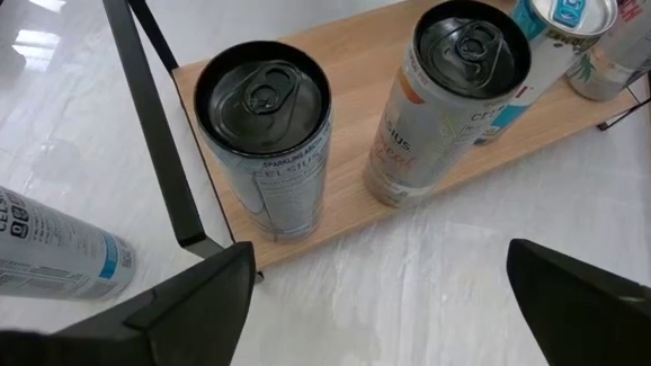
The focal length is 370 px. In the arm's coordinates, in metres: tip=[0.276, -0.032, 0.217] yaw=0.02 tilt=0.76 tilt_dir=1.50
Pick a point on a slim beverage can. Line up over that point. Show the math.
Slim beverage can: pixel (466, 61)
Spot straight below the gripper: (338, 324)
Error right in the image ≈ 0.043 m
Error up in the image ≈ 0.096 m
Image right, in the arm's axes = (cos(yaw), sin(yaw)) = (cos(0.02), sin(0.02)) = (1.000, 0.020)
Image up, in the arm's axes = (-sin(yaw), cos(yaw)) = (-0.020, 1.000)
Move = error right * image right + error up * image up = 0.043 * (1.000, 0.020) + 0.096 * (-0.020, 1.000) = (0.041, 0.097) m
Goal = tip + move = (0.276, -0.032) + (0.041, 0.097) = (0.317, 0.065) m
Distance to move = sqrt(0.041^2 + 0.097^2) = 0.105 m
Already lined up (within 0.02 m)? 0.105 >= 0.02, so no
